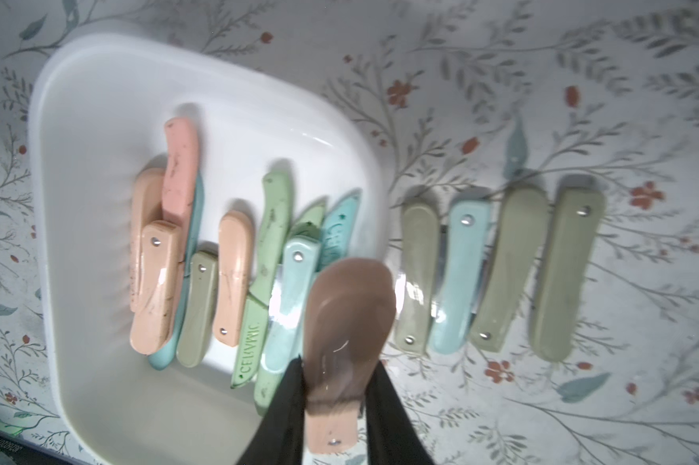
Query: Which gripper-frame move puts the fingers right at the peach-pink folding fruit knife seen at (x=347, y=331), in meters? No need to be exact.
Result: right 0.00, up 0.03, back 0.01
